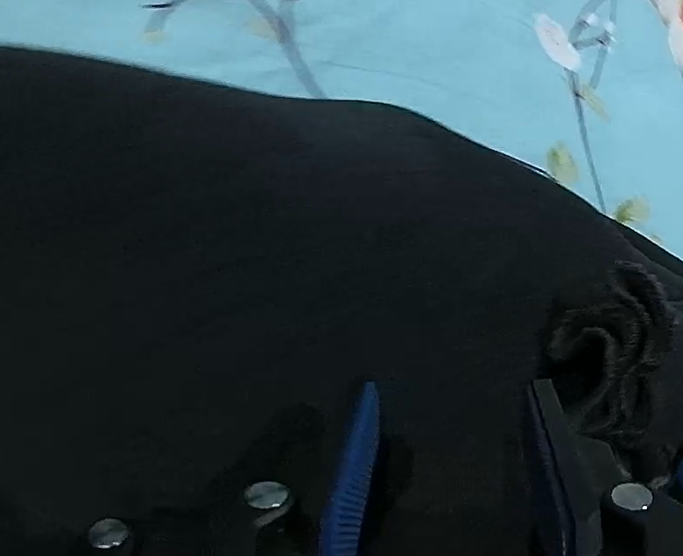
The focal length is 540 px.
distance pixel (149, 119) and the pants located at (110, 293)
Use inches.
Answer: 2.1 in
If you stretched a string from pixel (661, 39) straight to pixel (254, 145), how long would it be, in inches?
Answer: 10.5 in
How far would I have to move to get from pixel (150, 368) to pixel (68, 188) in a straight line, in inches?
Answer: 2.2 in
Compute the depth of pixel (254, 145) in camera coordinates. Use inches.
Answer: 6.4 in
Pick the nearer of pixel (150, 368) and pixel (661, 39).
Answer: pixel (150, 368)
Am I right that pixel (424, 226) is closer to the camera than the pants located at (110, 293), or not? Answer yes or no.
Answer: no
What's the z-distance of pixel (149, 119) from the camera, in inches?
Answer: 6.1 in
